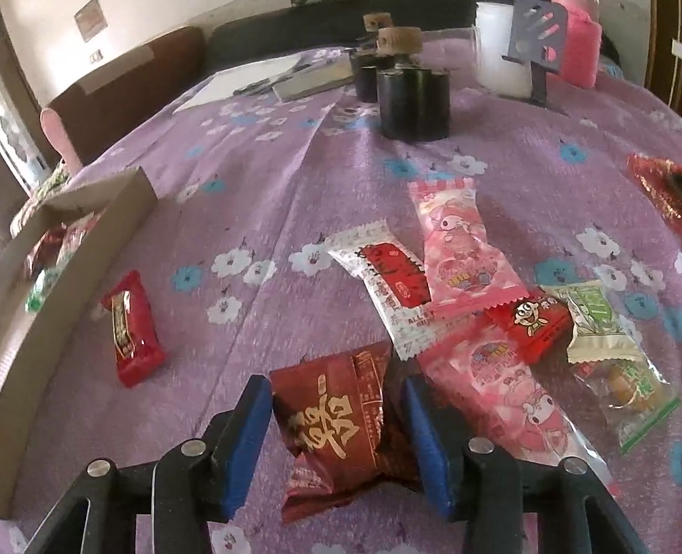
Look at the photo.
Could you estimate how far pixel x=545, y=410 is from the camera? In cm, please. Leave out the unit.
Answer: 9
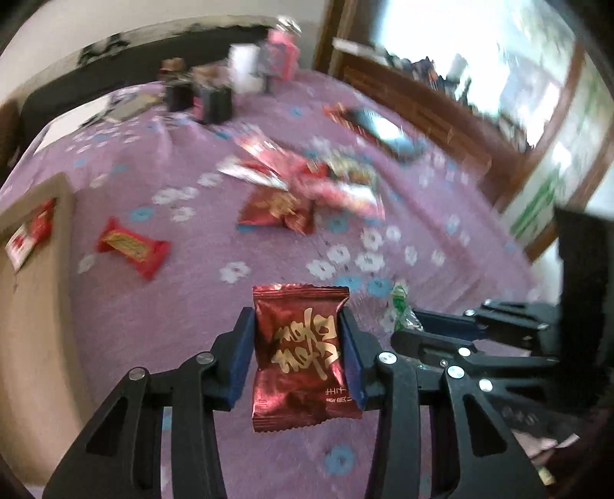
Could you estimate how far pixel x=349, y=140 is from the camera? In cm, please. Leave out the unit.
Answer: 33
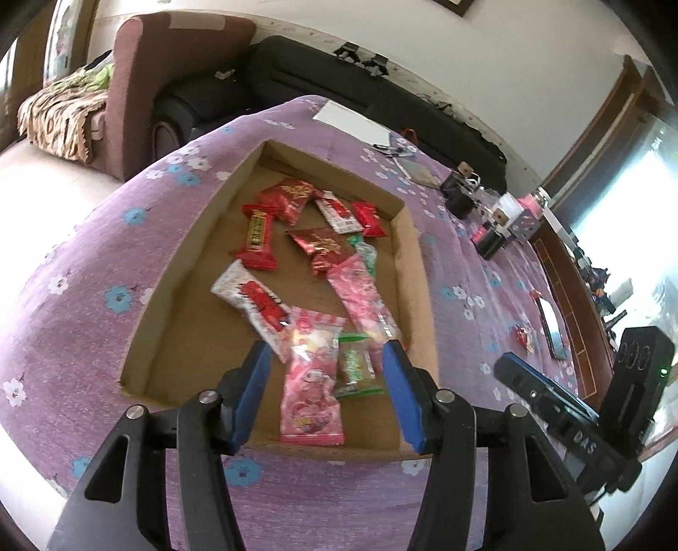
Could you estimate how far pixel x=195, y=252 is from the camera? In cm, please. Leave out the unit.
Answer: 18
